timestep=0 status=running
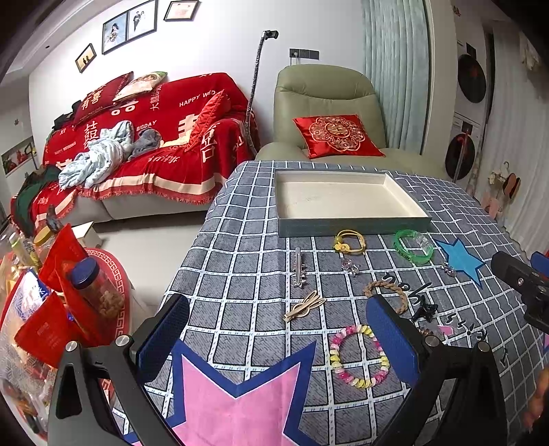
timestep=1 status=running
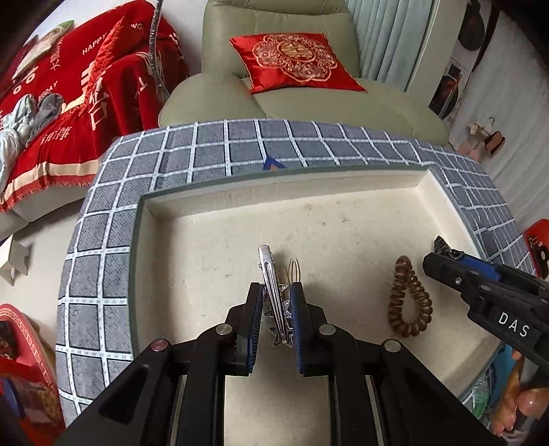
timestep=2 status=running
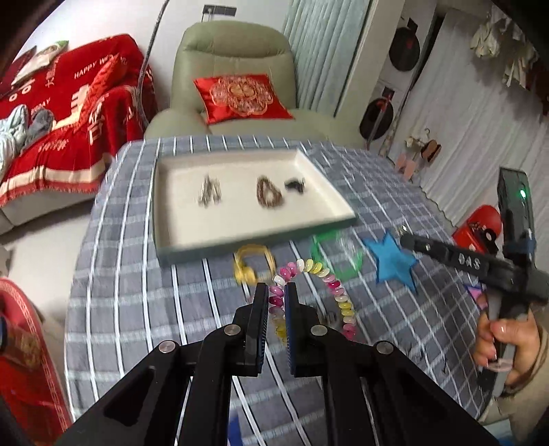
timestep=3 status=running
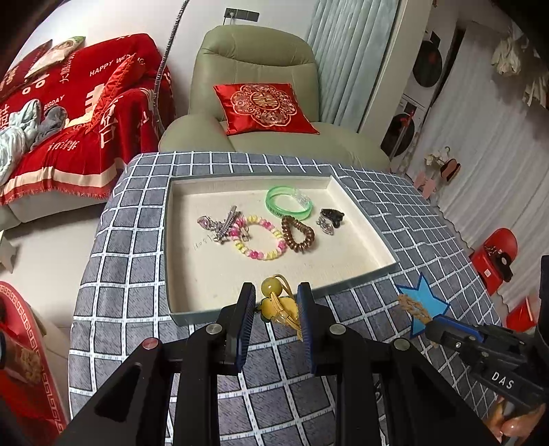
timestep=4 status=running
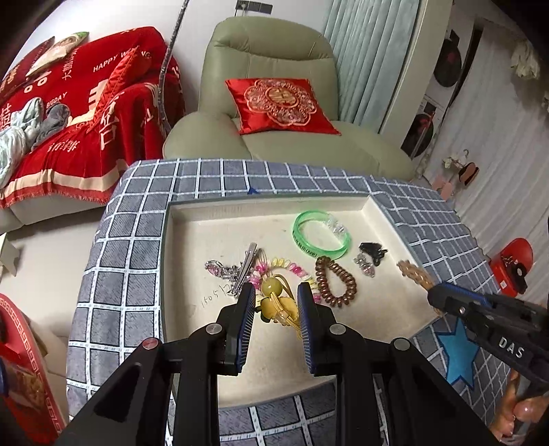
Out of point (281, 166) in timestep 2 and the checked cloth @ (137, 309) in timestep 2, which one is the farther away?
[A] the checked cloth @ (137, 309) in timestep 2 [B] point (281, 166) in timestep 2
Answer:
B
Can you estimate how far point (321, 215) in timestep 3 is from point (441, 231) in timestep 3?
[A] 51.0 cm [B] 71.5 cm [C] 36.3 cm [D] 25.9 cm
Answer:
C
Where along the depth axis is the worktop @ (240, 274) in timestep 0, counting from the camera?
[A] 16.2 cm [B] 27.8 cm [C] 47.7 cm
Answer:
B
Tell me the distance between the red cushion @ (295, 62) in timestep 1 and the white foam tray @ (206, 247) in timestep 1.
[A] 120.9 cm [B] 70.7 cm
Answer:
B
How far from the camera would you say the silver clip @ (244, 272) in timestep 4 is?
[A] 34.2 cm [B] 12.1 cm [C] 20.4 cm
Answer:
C
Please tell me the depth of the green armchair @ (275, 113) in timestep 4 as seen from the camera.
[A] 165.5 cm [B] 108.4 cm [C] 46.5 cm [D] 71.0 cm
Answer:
D
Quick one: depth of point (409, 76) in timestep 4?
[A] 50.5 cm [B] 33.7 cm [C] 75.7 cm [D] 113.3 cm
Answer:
C
